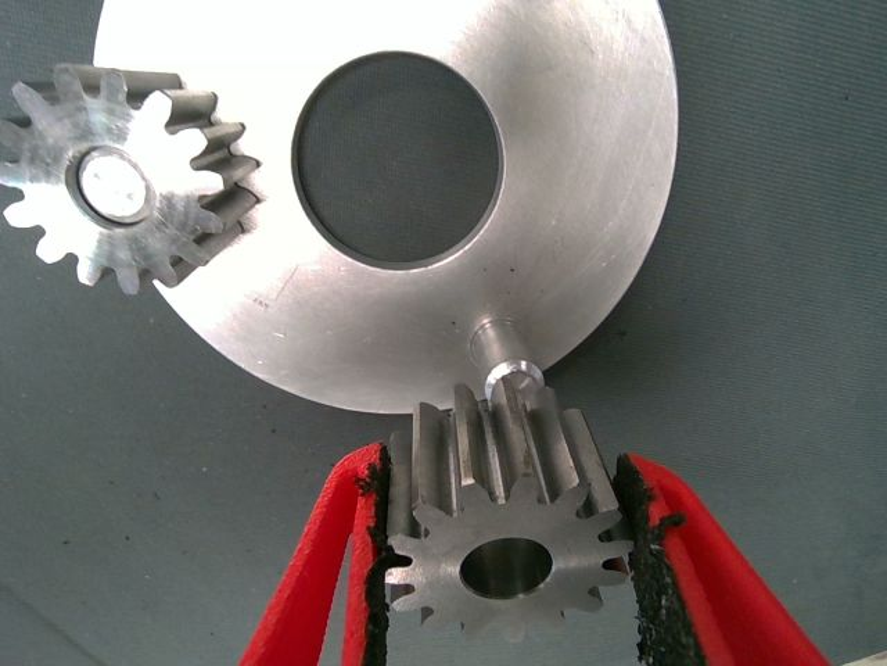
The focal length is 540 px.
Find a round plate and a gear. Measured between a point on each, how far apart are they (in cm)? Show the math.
Round plate: at (347, 332), depth ≈ 14.4 cm
Gear: at (128, 174), depth ≈ 9.8 cm
Gap in the image plane ≈ 4.3 cm
Depth gap = 14.4 - 9.8 = 4.6 cm
Straight-line distance = √(gap in the image plane² + depth gap²) = √(4.3² + 4.6²) = 6.3 cm
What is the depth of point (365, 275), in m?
0.138
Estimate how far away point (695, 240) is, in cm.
14.8
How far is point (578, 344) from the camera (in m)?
0.151
